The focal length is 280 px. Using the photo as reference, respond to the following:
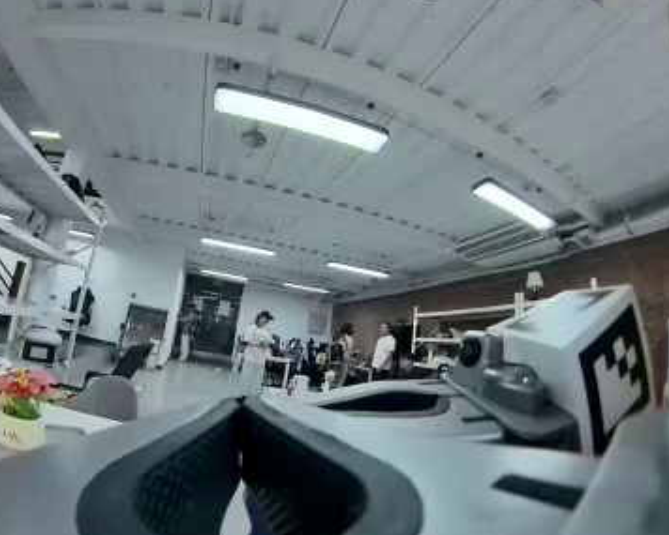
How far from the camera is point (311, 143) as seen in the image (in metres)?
2.55

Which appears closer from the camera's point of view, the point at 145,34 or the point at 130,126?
the point at 145,34

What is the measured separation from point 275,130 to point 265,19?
103.3 centimetres

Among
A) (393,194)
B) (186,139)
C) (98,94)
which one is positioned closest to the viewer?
(98,94)

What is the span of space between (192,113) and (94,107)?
0.98 metres

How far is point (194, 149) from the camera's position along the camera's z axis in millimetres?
2536

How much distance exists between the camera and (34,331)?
4.006 feet

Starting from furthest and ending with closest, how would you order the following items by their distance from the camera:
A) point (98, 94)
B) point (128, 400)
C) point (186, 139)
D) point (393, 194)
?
point (393, 194), point (186, 139), point (98, 94), point (128, 400)

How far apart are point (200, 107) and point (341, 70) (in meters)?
1.21

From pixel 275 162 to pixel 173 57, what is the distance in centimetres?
146.3

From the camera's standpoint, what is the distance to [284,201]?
3443 millimetres

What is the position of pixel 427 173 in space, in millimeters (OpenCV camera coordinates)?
(968, -927, 2936)

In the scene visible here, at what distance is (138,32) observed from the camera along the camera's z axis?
109.5 cm

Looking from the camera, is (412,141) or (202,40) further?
(412,141)

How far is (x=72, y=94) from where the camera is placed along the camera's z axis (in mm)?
1499

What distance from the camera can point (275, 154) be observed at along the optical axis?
2.71 meters

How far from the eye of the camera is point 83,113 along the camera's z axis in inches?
69.46

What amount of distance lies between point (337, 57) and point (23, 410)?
2236 millimetres

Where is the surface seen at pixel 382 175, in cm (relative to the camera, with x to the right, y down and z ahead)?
(52.4, -94.5, 301.9)

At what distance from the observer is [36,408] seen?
379 millimetres

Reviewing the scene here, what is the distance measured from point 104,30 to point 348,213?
3.23 m

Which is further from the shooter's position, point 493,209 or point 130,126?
point 493,209

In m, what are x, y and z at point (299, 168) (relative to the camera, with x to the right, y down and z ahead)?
(-0.328, -1.050, 2.931)
